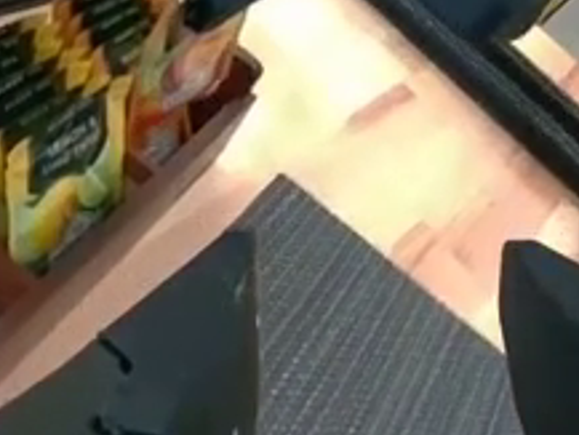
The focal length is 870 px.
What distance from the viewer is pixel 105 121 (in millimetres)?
322

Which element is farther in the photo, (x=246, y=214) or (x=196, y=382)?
(x=246, y=214)

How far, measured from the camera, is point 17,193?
0.946 feet

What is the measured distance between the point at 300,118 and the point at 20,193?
9.34 inches

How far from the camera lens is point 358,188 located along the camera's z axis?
19.19 inches

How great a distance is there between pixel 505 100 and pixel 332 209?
207 mm

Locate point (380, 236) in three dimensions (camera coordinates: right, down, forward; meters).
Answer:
(0.049, 0.009, 0.470)

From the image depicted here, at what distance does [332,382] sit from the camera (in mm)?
393

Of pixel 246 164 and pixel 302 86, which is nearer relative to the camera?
pixel 246 164

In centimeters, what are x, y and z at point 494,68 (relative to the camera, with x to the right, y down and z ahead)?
(15.6, -11.3, 64.1)

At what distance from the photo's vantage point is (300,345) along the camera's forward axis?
39.8 cm

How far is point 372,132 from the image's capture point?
52.6 centimetres

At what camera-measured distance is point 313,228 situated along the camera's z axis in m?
0.45

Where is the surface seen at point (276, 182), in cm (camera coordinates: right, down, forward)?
(-0.7, -1.9, 45.5)

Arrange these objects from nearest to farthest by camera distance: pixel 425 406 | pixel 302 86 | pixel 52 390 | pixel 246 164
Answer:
1. pixel 52 390
2. pixel 425 406
3. pixel 246 164
4. pixel 302 86

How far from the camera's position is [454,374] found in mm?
432

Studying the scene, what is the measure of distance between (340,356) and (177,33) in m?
0.16

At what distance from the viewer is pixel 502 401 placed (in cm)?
43.8

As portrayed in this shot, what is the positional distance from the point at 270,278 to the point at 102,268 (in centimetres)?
9.1

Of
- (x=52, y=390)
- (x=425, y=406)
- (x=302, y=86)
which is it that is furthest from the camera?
(x=302, y=86)

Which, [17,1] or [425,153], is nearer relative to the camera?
[17,1]

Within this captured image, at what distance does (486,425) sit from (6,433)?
38.6cm

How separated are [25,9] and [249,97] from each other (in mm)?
131
